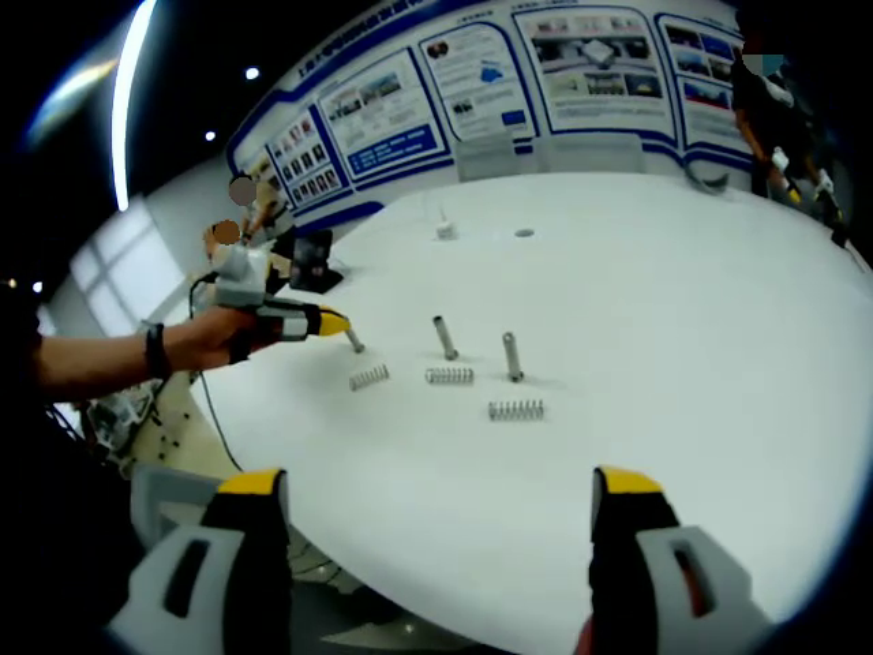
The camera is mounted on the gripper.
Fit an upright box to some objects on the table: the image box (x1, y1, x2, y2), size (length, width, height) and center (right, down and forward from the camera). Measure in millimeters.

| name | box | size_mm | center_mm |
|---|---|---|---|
| metal cylindrical rod | [503, 332, 524, 382] | [13, 8, 56] | [73, 32, 265] |

